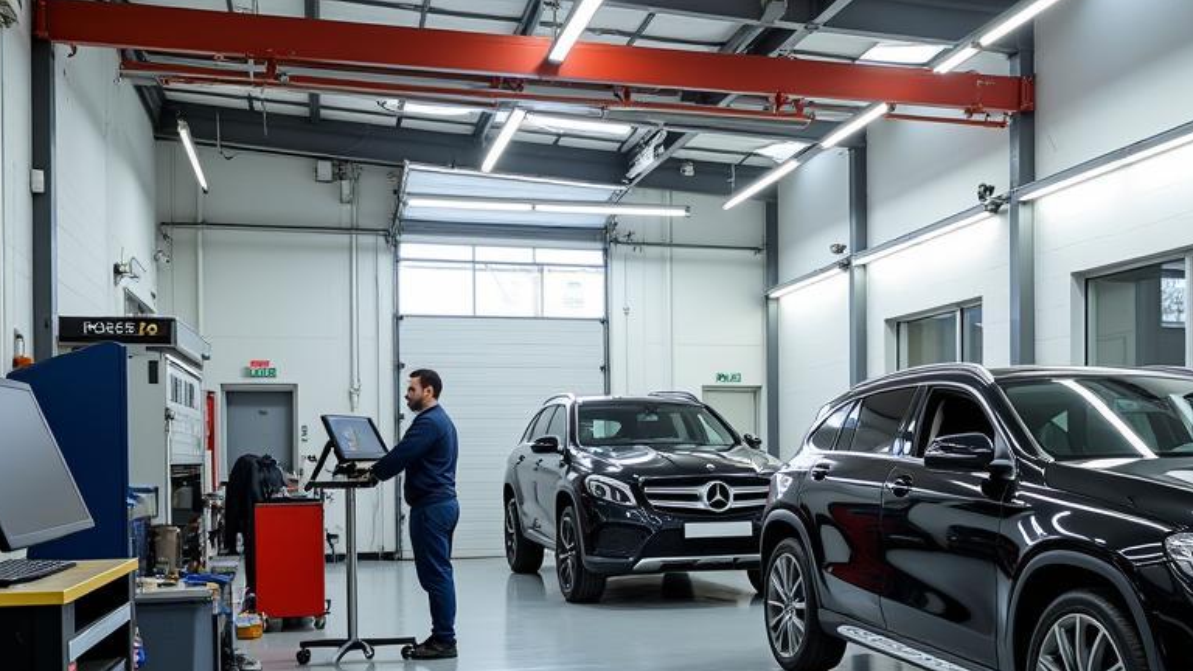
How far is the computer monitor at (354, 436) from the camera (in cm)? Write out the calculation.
Edge pixels: (320, 417), (386, 454)
True size ≈ 43.1 cm
Size in the image = √((386 − 320)² + (454 − 417)²) = 76 px
Focal length ≈ 1180 px
Depth = focal length × true size ÷ size in the image = 1180 × 43.1 ÷ 76 = 669.2 cm
